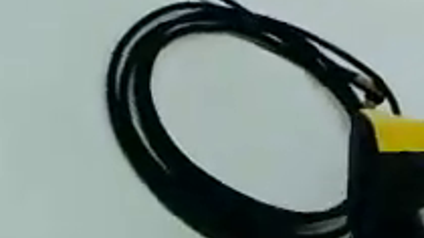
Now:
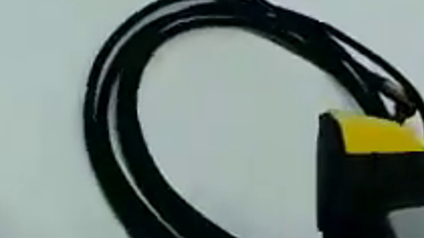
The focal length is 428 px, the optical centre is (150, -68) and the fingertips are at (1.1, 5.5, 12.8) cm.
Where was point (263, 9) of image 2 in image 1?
[244, 16]
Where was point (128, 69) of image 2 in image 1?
[140, 64]
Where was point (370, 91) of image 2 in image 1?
[342, 84]
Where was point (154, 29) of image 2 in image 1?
[158, 32]
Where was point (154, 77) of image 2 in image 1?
[161, 73]
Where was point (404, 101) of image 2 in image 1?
[374, 91]
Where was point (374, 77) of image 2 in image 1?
[346, 72]
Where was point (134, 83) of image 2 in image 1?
[146, 77]
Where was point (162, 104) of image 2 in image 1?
[174, 95]
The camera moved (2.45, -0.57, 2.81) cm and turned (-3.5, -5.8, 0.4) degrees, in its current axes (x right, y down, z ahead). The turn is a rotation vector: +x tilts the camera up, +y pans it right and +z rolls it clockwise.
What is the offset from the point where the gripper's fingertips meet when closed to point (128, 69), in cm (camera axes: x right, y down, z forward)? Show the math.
In image 1: (140, 64)
Lens distortion: small
Corrected for the turn = (140, 64) rotated by (3.5, 5.8, -0.4) degrees = (184, 36)
Parallax in x = 184 - 128 = 56 px
Pixels from centre = 184 - 150 = 34 px
Depth = (focal length * move right - pixels from centre * move ahead) / parallax = (428 * 2.45 - 34 * 2.81) / 56 = (1048.6 - 95.54) / 56 = 953.06 / 56 = 17.0 cm
Right of the camera ≈ -0.9 cm
Down from the camera ≈ 5.7 cm
From the fingertips = (right, down, depth) - fingertips = (-0.9, 5.7, 17.0) - (1.1, 5.5, 12.8) = (-2.0, 0.2, 4.2) cm
Would the fingertips close on that exact spot? no
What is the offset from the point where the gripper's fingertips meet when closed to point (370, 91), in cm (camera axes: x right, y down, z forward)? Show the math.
In image 1: (342, 84)
Lens distortion: too large to triangulate
Estimated depth ≈ 18.7 cm
Right of the camera ≈ 11.3 cm
Down from the camera ≈ 8.2 cm
From the fingertips = (right, down, depth) - fingertips = (11.3, 8.2, 18.7) - (1.1, 5.5, 12.8) = (10.2, 2.7, 5.9) cm
Would the fingertips close on that exact spot? no
